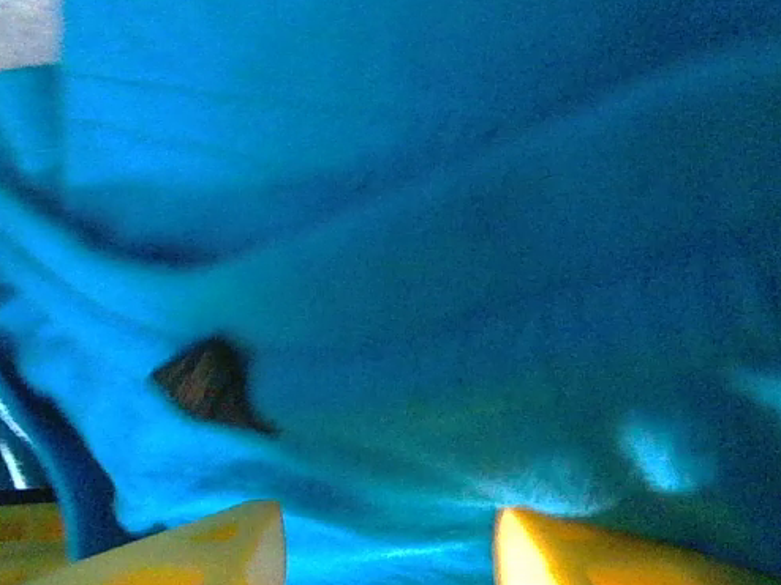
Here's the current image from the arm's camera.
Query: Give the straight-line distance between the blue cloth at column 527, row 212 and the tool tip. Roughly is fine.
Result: 2 inches
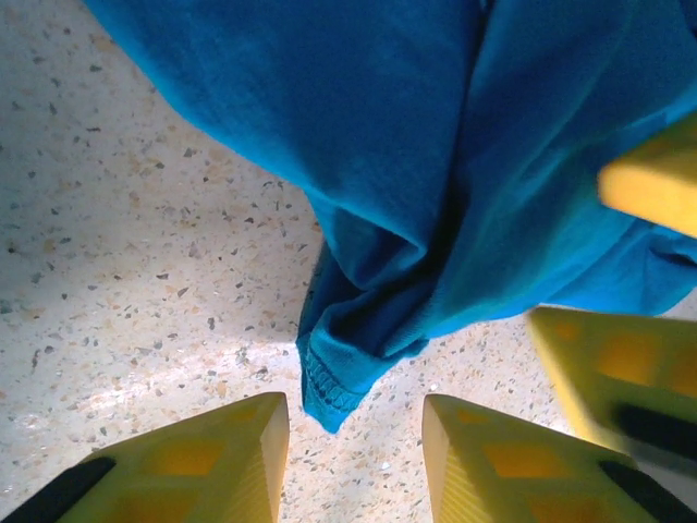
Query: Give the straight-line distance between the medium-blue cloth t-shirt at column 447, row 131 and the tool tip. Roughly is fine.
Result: 3 inches
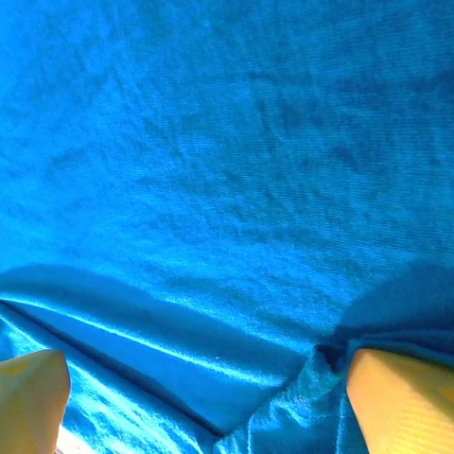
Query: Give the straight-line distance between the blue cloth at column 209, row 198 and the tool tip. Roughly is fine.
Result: 2 inches
